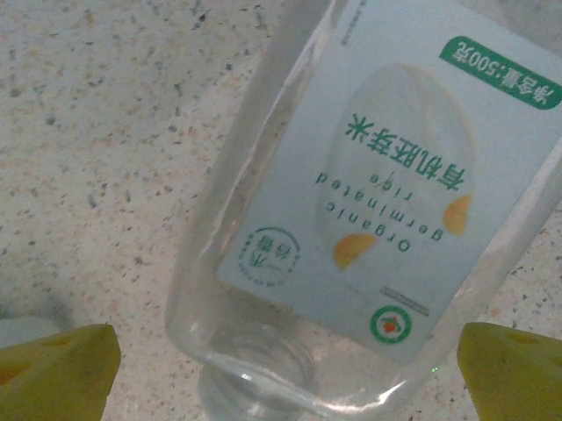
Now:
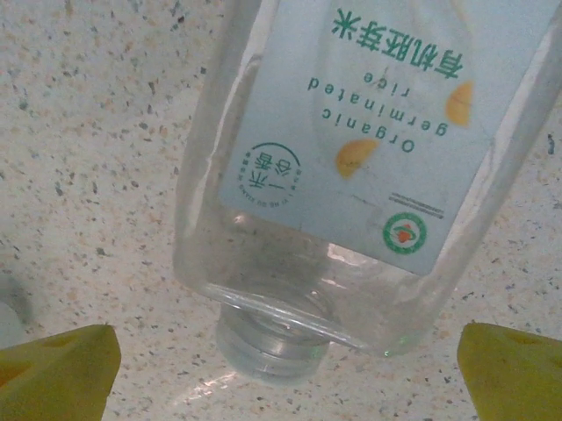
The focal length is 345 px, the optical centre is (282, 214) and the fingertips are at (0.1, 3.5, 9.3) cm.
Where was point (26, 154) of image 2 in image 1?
[57, 170]
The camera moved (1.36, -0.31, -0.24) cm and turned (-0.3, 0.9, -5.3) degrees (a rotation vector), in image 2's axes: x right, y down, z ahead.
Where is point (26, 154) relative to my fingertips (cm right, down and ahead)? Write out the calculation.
In image 1: (57, 170)
Lens distortion: small
Without the rotation = (57, 170) rotated by (0.3, -0.9, 5.3) degrees = (54, 147)
Disparity in x = 54 - 26 = 28 px
Pixels from centre = 54 - 282 = -228 px
Depth = (focal length × move right - pixels from centre × move ahead) / disparity = (345 × 1.36 - (-228) × (-0.24)) / 28 = (469.2 - 54.72) / 28 = 414.48 / 28 = 14.8 cm
Right of the camera = (x - centre x) × depth / focal length = (26 - 282) × 14.8 / 345 = -11.0 cm
Down from the camera = (y - centre y) × depth / focal length = (154 - 214) × 14.8 / 345 = -2.6 cm
From the fingertips = (right, down, depth) - fingertips = (-11.0, -2.6, 14.8) - (0.1, 3.5, 9.3) = (-11.1, -6.1, 5.5) cm
Would the fingertips close on that exact spot? no
